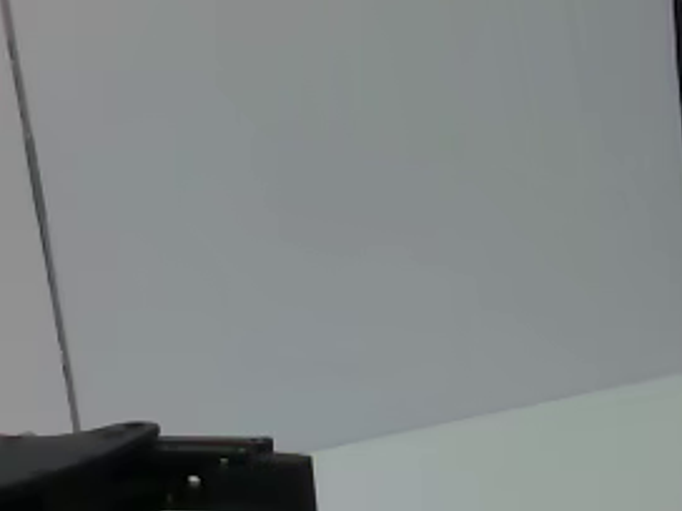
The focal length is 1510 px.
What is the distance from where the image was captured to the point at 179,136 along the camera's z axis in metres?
0.88

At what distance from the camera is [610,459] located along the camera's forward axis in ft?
2.72

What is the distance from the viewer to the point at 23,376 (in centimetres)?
87.1

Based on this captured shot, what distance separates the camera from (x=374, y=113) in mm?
919

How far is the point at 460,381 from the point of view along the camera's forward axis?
0.96 meters

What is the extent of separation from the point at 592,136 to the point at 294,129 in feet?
0.66

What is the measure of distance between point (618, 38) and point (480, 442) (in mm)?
276

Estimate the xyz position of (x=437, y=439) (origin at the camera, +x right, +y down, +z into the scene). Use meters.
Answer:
(0.059, 0.113, 0.923)

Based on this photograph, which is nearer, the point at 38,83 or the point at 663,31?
the point at 38,83

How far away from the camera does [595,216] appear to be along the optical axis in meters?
0.97

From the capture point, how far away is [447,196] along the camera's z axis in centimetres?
94.0

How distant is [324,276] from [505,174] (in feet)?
0.44

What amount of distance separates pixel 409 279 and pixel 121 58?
21.9 cm

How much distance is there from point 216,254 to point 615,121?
27.5 centimetres

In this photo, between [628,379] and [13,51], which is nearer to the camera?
[13,51]

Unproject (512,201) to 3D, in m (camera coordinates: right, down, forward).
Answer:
(0.109, -0.034, 0.954)

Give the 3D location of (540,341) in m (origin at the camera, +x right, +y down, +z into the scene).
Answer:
(0.129, 0.056, 0.972)

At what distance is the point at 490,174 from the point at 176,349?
0.731 feet

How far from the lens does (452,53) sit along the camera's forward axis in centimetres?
93.0

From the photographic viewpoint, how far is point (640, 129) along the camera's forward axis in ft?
3.21
